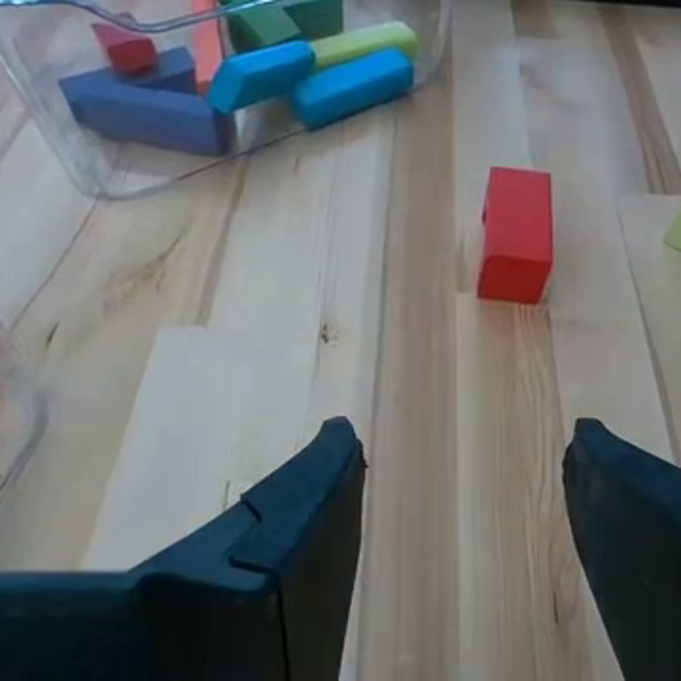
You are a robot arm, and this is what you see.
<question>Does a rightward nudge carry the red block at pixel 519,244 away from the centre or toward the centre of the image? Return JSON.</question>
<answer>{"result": "away from the centre"}</answer>
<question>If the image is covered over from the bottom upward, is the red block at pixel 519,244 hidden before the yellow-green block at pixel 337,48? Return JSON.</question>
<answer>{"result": "yes"}</answer>
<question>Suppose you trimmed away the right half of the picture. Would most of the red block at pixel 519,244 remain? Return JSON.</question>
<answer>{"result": "no"}</answer>
